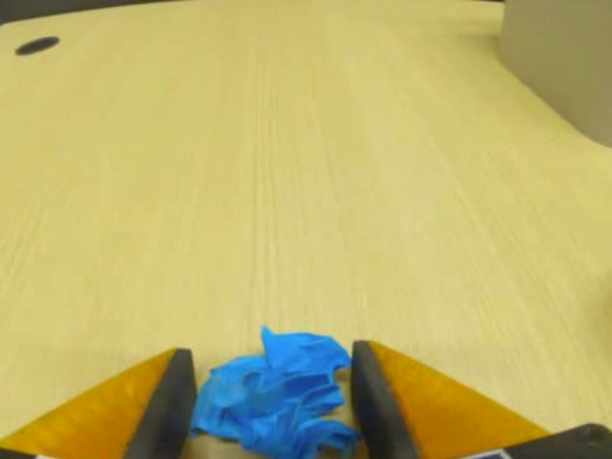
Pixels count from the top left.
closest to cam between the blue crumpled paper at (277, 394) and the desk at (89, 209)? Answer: blue crumpled paper
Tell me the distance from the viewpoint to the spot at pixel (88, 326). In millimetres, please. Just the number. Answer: 171
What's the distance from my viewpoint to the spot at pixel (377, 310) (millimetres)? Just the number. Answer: 185
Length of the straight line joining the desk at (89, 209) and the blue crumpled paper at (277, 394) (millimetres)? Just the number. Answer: 160
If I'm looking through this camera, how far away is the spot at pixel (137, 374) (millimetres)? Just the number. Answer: 125
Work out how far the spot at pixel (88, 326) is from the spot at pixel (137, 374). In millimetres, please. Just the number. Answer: 62
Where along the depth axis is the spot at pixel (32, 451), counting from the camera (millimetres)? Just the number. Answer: 74
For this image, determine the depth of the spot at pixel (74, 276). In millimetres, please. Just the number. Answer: 191
